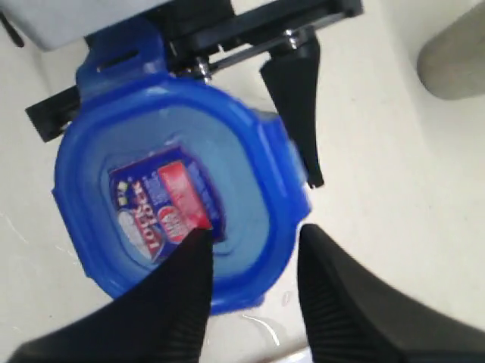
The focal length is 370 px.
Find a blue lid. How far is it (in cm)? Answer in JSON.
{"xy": [164, 156], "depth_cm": 12.0}
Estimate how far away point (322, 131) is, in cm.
31.5
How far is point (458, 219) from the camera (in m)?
0.333
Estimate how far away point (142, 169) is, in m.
0.122
